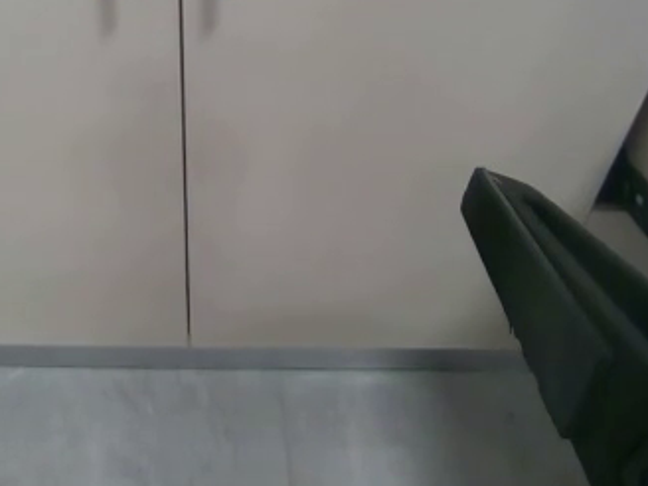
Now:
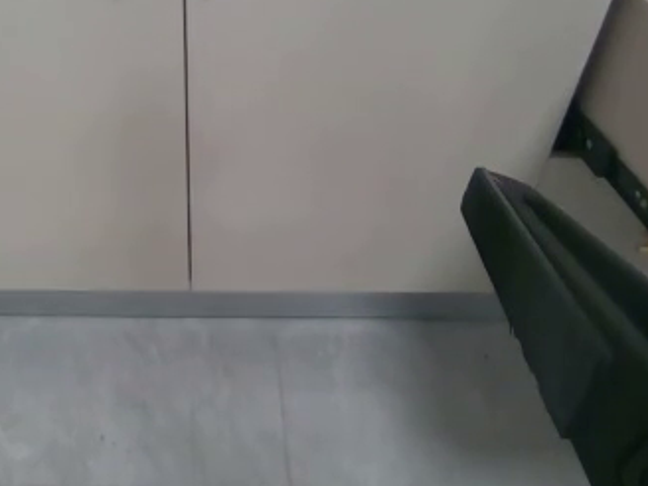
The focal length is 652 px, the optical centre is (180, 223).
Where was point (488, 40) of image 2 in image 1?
[528, 84]
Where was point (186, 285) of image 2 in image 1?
[184, 339]
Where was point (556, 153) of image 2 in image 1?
[600, 204]
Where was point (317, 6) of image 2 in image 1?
[333, 47]
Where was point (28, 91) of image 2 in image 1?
[5, 140]
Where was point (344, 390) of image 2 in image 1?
[357, 452]
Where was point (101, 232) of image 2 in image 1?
[90, 287]
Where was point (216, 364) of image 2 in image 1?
[217, 422]
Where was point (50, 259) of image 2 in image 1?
[34, 315]
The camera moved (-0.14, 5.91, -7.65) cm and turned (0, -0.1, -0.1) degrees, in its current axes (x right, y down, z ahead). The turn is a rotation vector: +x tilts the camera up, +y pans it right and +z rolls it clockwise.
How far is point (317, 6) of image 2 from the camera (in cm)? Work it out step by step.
Same point in image 1: (333, 47)
Lens distortion: small
Without the rotation = (333, 47) rotated by (0, 0.1, 0.1) degrees = (335, 47)
Disparity in y = 47 − 6 = 41 px
Pixels from centre = 47 − 223 = -176 px
Depth = (focal length × move down − pixels from centre × move ahead) / disparity = (652 × 5.91 − (-176) × (-7.65)) / 41 = (3853.32 − 1346.4) / 41 = 2506.92 / 41 = 61.1 cm
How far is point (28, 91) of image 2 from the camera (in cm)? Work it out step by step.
Same point in image 1: (5, 140)
Lens distortion: small
Without the rotation = (5, 140) rotated by (0, 0.1, 0.1) degrees = (6, 140)
Disparity in y = 140 − 91 = 49 px
Pixels from centre = 140 − 223 = -83 px
Depth = (focal length × move down − pixels from centre × move ahead) / disparity = (652 × 5.91 − (-83) × (-7.65)) / 49 = (3853.32 − 634.95) / 49 = 3218.37 / 49 = 65.7 cm
